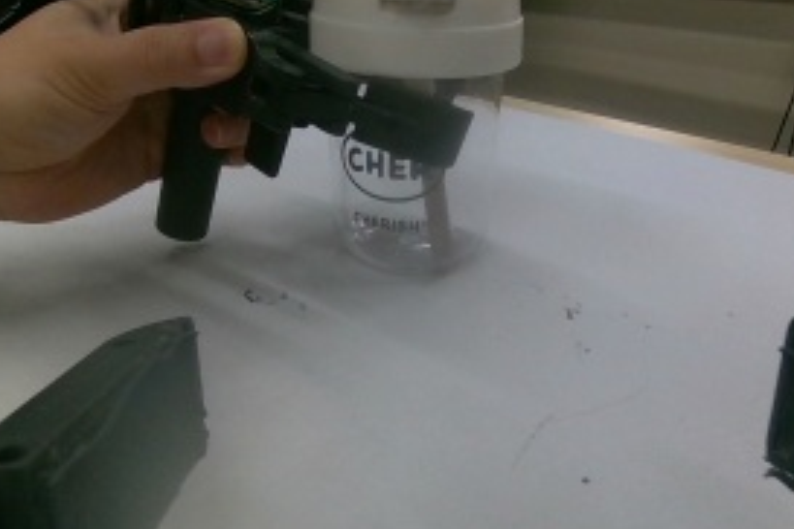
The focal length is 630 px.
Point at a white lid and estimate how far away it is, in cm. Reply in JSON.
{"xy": [420, 24], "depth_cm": 21.3}
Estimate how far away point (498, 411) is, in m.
0.20
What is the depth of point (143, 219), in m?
0.33
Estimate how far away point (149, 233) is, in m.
0.31
